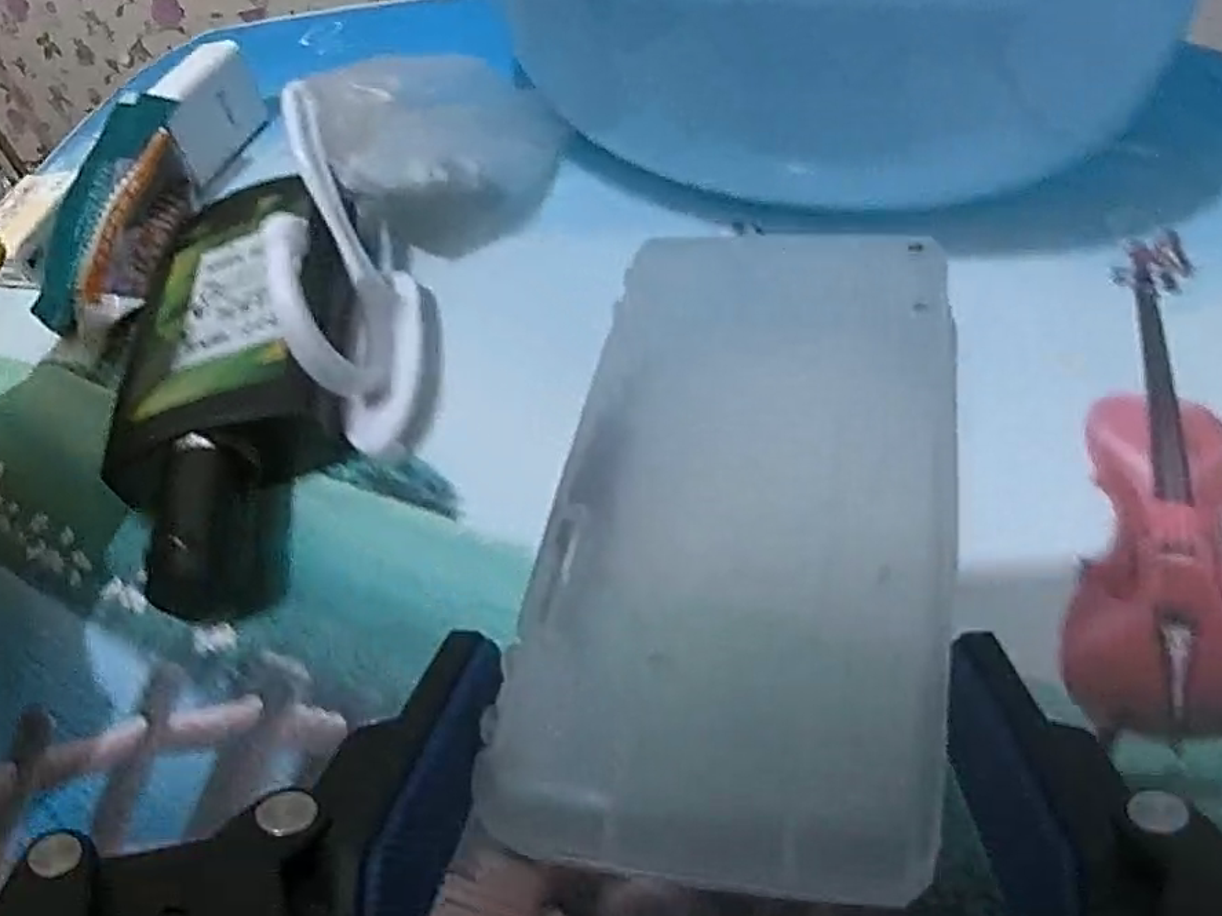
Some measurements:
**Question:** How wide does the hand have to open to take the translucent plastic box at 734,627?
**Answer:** 6 centimetres

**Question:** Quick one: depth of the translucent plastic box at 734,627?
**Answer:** 11 centimetres

